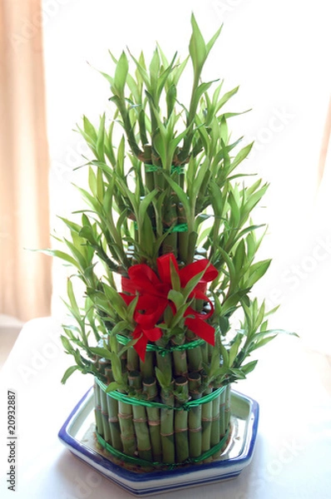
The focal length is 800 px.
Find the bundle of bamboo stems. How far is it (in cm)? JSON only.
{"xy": [162, 410], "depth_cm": 70.4}
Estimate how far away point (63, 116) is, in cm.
97.6
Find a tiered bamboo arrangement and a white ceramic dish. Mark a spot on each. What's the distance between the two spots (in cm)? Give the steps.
Tiered bamboo arrangement: pixel (165, 265), depth ≈ 65.4 cm
White ceramic dish: pixel (165, 478), depth ≈ 70.7 cm
Gap across the image ≈ 19.0 cm
Depth gap = 70.7 − 65.4 = 5.3 cm
Distance = √(gap across the image² + depth gap²) = √(19.0² + 5.3²) = 19.7 cm
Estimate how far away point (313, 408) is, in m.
0.846
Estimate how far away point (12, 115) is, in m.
0.982
